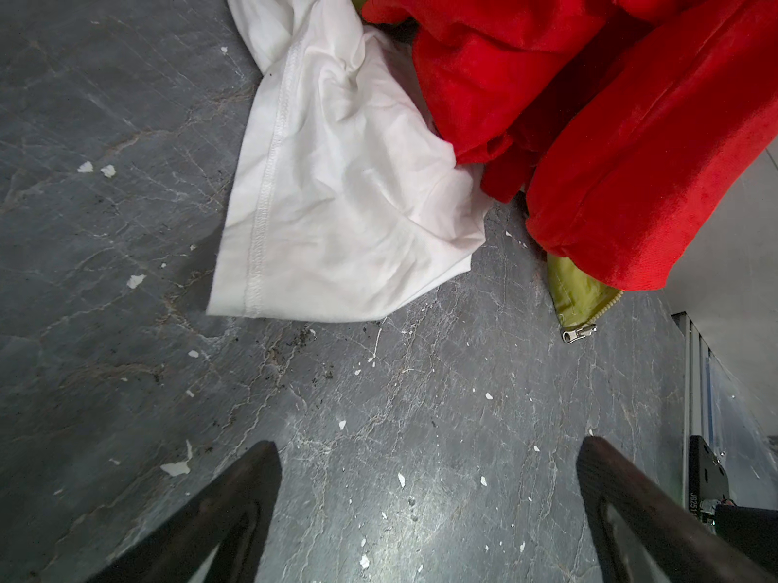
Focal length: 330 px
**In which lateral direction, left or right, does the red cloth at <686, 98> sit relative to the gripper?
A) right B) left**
A

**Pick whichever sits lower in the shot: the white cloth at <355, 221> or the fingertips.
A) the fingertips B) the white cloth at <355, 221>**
A

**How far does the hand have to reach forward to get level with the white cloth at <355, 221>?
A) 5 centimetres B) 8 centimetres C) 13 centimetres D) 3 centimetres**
C

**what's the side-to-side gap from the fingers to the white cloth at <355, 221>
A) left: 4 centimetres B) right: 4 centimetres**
A

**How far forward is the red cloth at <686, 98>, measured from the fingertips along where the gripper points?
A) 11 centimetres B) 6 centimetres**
A

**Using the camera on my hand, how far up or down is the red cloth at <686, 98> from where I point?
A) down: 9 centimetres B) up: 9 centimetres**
B

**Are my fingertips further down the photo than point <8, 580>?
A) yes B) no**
B

